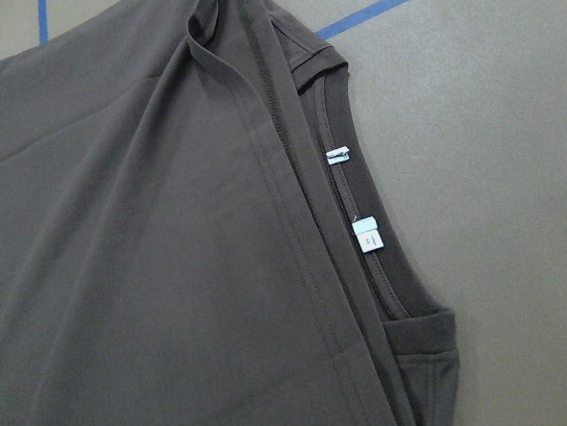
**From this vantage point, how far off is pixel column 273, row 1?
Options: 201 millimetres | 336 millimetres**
336 millimetres

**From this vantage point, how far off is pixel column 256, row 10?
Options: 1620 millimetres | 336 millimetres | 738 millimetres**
336 millimetres

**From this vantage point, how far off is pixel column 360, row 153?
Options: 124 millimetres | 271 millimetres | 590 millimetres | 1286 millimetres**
271 millimetres

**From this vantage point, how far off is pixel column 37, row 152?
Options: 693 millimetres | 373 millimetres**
373 millimetres

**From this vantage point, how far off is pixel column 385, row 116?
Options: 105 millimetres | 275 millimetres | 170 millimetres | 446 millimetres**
275 millimetres

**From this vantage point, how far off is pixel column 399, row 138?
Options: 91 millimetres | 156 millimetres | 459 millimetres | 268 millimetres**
268 millimetres

